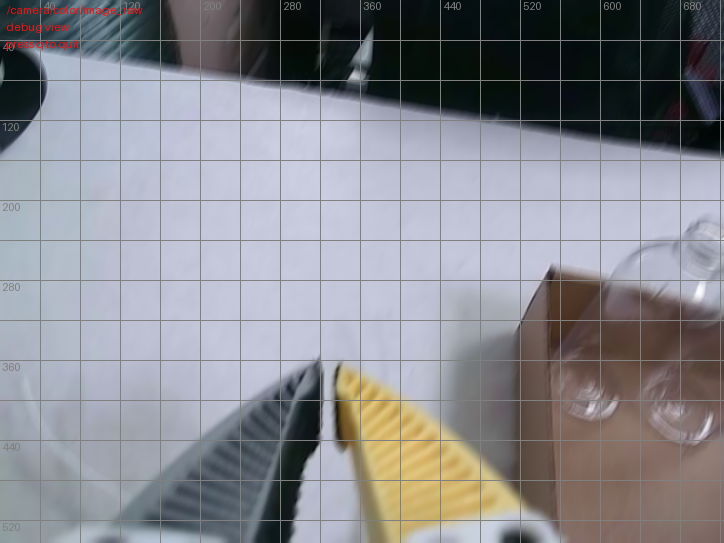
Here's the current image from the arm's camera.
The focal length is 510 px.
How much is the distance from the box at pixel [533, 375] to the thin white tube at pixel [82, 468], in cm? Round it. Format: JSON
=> {"estimate_cm": 20}
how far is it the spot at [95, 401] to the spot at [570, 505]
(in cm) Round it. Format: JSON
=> {"estimate_cm": 22}
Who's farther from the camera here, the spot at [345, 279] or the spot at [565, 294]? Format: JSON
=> {"estimate": "spot at [345, 279]"}
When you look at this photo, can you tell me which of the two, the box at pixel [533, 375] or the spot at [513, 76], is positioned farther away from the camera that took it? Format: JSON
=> {"estimate": "spot at [513, 76]"}
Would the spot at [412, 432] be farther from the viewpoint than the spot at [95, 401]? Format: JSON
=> {"estimate": false}
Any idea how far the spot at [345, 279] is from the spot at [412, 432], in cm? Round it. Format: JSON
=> {"estimate_cm": 20}
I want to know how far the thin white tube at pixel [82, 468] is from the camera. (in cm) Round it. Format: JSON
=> {"estimate_cm": 22}
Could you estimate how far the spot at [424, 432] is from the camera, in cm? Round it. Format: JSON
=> {"estimate_cm": 10}
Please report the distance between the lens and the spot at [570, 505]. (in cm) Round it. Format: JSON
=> {"estimate_cm": 22}
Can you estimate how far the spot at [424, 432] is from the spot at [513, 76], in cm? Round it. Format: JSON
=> {"estimate_cm": 57}
